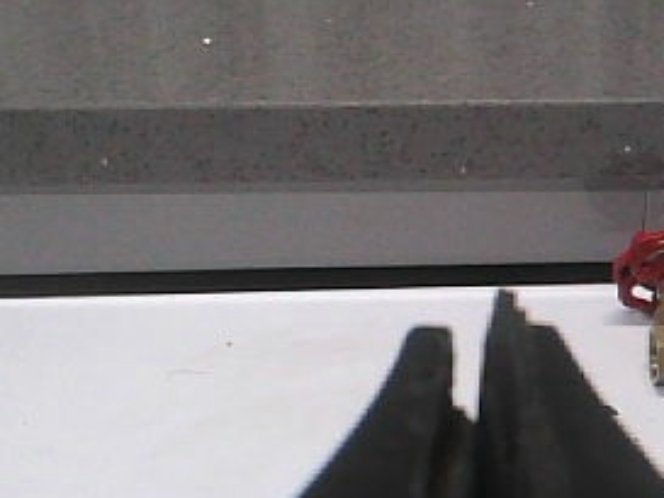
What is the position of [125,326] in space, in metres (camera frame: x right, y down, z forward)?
(-0.093, 0.034, 0.568)

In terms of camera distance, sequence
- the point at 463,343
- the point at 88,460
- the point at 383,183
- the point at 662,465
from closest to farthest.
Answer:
the point at 662,465, the point at 88,460, the point at 463,343, the point at 383,183

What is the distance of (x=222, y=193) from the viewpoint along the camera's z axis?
58.1 centimetres

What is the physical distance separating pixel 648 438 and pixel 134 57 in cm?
33.6

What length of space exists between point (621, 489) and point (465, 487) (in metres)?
0.018

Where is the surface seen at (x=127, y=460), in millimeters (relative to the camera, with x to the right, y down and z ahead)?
(-75, 78, 473)

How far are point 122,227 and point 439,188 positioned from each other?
6.03 inches

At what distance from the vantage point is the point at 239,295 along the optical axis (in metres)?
0.589

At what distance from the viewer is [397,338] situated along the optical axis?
1.773 feet

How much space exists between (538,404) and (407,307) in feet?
1.537

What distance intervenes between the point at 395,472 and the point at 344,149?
0.475 m

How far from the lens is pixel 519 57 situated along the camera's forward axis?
2.005 ft

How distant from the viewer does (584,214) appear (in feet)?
1.875

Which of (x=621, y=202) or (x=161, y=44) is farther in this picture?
(x=161, y=44)

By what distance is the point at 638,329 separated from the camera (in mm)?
534

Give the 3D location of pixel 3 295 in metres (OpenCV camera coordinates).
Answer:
(-0.156, 0.021, 0.606)

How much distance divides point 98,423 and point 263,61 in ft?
0.701

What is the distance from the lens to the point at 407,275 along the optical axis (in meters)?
0.597

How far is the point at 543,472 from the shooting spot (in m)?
0.089

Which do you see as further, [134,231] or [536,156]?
[134,231]

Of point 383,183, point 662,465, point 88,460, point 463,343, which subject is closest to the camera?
point 662,465

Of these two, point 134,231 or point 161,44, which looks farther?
point 161,44

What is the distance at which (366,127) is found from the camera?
1.826ft
